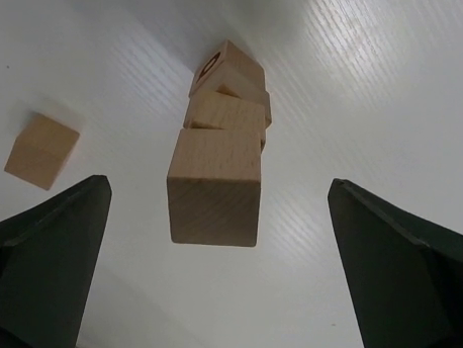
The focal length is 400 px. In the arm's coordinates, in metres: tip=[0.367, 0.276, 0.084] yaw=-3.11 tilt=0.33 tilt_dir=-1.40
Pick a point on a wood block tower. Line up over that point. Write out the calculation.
Wood block tower: at (214, 169)
Going straight down, the gripper lands at: (216, 186)
Gap right in the image ~ 0.001 m
Gap up in the image ~ 0.017 m
Image right, in the arm's axes = (cos(yaw), sin(yaw)) = (cos(-3.11), sin(-3.11)) = (-1.000, -0.032)
Image up, in the arm's axes = (-sin(yaw), cos(yaw)) = (0.032, -1.000)
Move = gap right * image right + gap up * image up = 0.001 * (-1.000, -0.032) + 0.017 * (0.032, -1.000) = (0.000, -0.017) m
Target = tip + move = (0.367, 0.276) + (0.000, -0.017) = (0.367, 0.259) m
Length of the move = sqrt(0.000**2 + (-0.017)**2) = 0.017 m
Lined up to begin with (within 0.02 m)? 0.017 < 0.02, so yes
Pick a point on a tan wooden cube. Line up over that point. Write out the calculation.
Tan wooden cube: at (228, 55)
Going straight down, the gripper lands at: (216, 186)
Gap right in the image ~ 0.003 m
Gap up in the image ~ 0.022 m
Image right, in the arm's axes = (cos(yaw), sin(yaw)) = (cos(-3.11), sin(-3.11)) = (-1.000, -0.032)
Image up, in the arm's axes = (-sin(yaw), cos(yaw)) = (0.032, -1.000)
Move = gap right * image right + gap up * image up = 0.003 * (-1.000, -0.032) + 0.022 * (0.032, -1.000) = (-0.002, -0.022) m
Target = tip + move = (0.367, 0.276) + (-0.002, -0.022) = (0.365, 0.254) m
Length of the move = sqrt((-0.002)**2 + (-0.022)**2) = 0.022 m
Lined up to begin with (within 0.02 m)? 0.022 >= 0.02, so no
